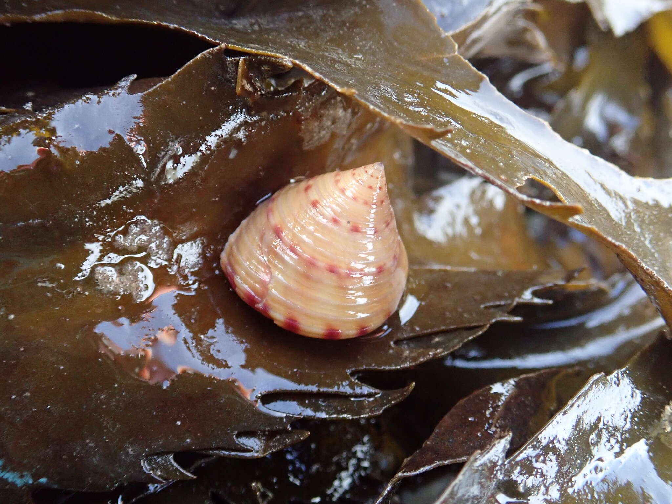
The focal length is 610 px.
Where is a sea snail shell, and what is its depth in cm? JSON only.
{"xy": [322, 255], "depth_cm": 7.7}
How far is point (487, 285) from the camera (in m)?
0.09
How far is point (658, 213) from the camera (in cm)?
8.5
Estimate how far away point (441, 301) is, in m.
0.09
